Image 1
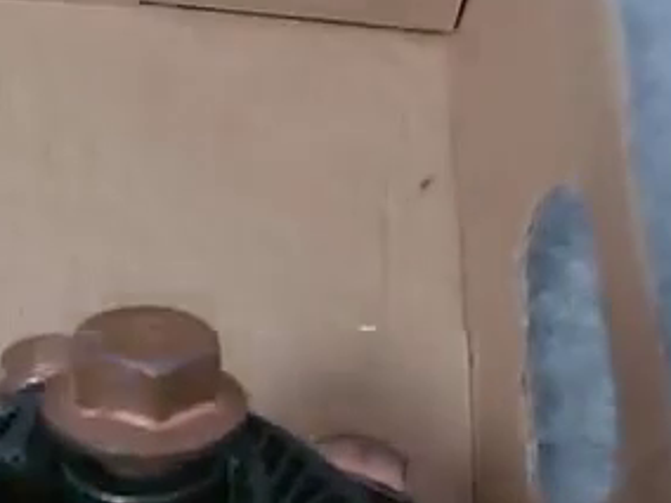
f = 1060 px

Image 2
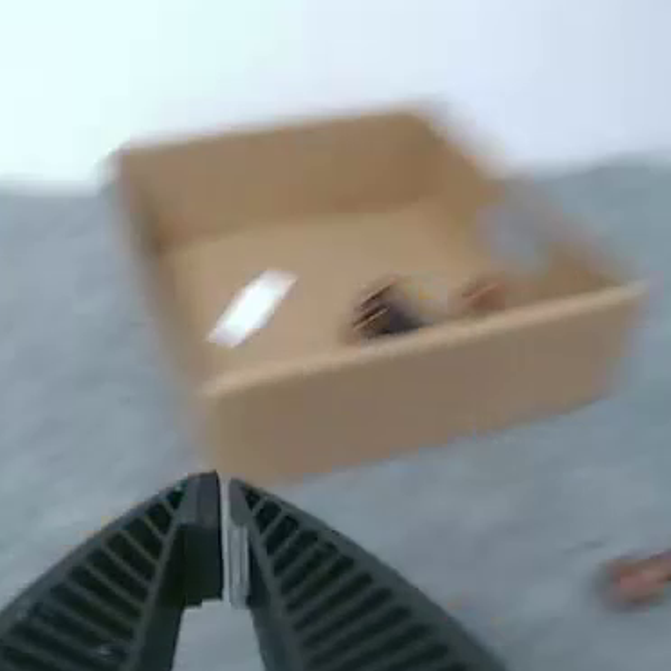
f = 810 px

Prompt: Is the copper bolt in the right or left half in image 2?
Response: Right.

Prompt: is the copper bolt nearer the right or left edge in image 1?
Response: Left.

